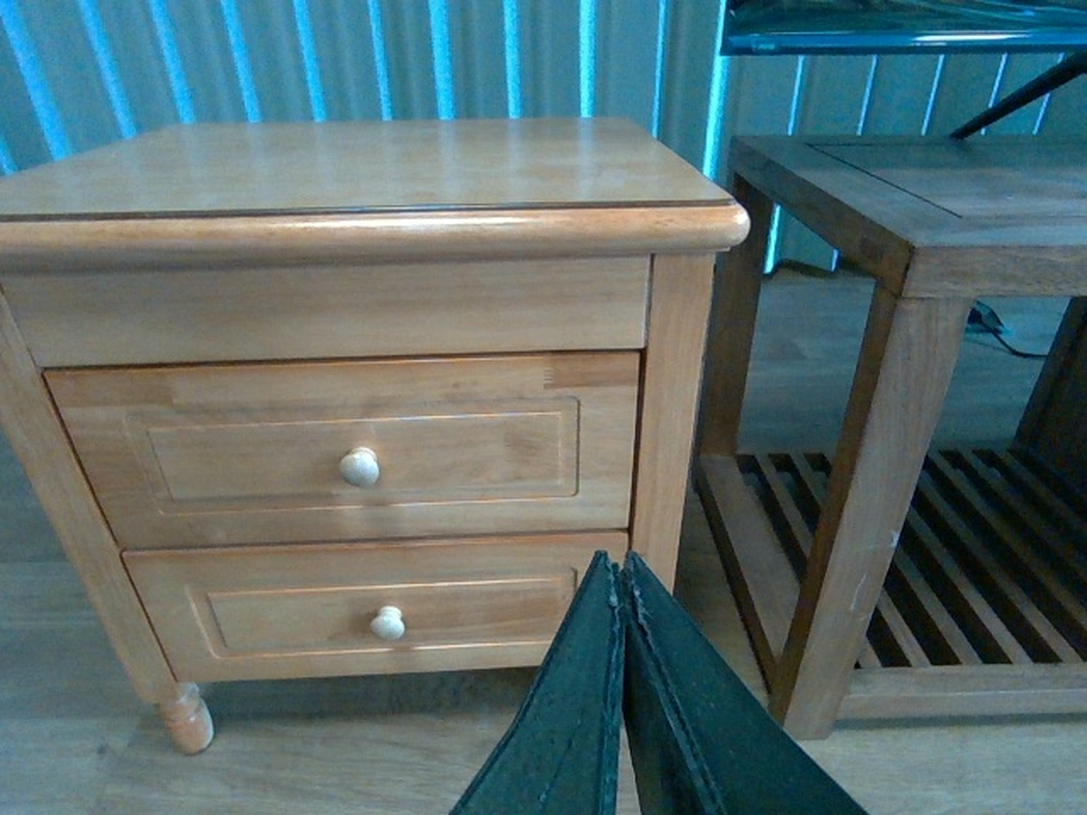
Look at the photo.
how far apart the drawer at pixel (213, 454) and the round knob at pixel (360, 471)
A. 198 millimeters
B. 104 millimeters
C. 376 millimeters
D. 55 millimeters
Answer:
B. 104 millimeters
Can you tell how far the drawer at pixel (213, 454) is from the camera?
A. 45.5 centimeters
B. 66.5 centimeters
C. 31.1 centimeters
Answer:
A. 45.5 centimeters
